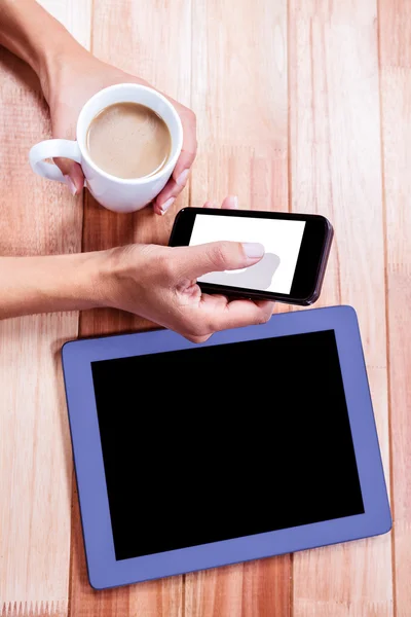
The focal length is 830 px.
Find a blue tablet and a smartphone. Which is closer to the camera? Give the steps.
Blue tablet: pixel (223, 445), depth ≈ 66.6 cm
Smartphone: pixel (279, 259), depth ≈ 60.3 cm
Compare the depths: 60.3 < 66.6
Answer: smartphone
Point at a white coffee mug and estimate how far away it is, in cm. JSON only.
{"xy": [97, 176], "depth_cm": 57.0}
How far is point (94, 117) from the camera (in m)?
0.579
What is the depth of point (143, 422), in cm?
66.1
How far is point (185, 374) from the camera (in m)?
0.670
